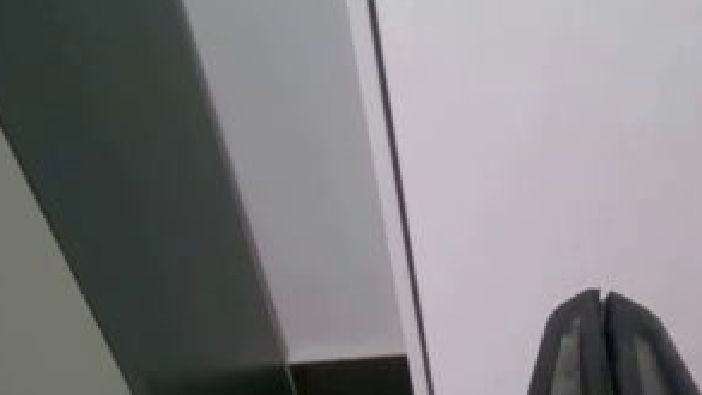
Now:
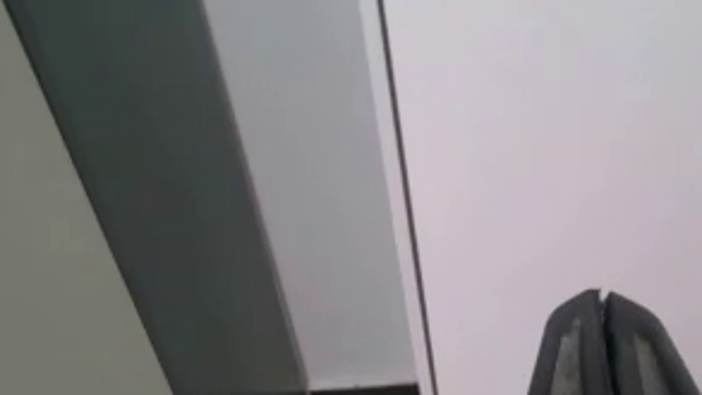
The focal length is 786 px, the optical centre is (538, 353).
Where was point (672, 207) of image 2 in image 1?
out of view
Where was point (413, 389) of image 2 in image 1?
[404, 365]
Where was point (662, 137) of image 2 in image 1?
out of view
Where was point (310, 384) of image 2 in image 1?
[289, 355]
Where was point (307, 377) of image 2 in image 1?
[286, 347]
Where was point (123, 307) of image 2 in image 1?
[41, 240]
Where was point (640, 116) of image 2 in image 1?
out of view
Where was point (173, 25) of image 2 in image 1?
out of view
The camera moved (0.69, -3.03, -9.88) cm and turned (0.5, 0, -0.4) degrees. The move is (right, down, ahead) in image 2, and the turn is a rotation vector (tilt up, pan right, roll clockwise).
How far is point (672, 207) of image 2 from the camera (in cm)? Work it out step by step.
In image 1: out of view, so can't triangulate
Depth by eye ≈ 52.3 cm
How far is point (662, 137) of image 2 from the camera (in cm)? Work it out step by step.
In image 1: out of view, so can't triangulate
Depth by eye ≈ 48.9 cm
